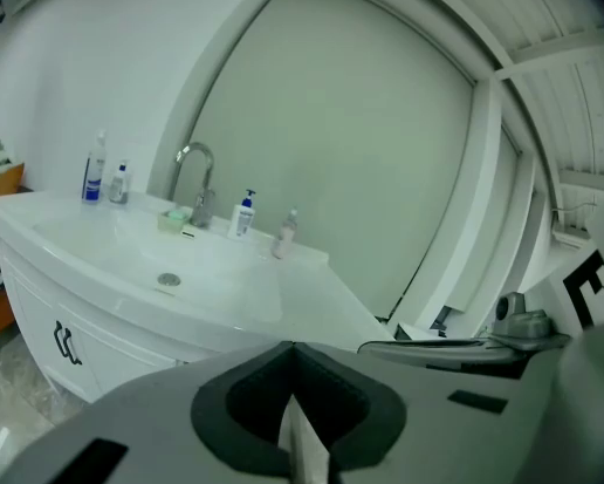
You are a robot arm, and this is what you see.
Comparing the surface at (x=281, y=143) with the surface at (x=427, y=321), the nearer to the camera is the surface at (x=281, y=143).
The depth of the surface at (x=436, y=140) is 90.8 cm.
Measured from the camera, the farther of the surface at (x=248, y=121) and the surface at (x=136, y=322) is the surface at (x=248, y=121).
The estimated depth of the surface at (x=160, y=359) from the camera is 21.1 cm.
Measured in 3D, the distance from the surface at (x=427, y=321) to the surface at (x=248, y=121) is 159.3 cm.
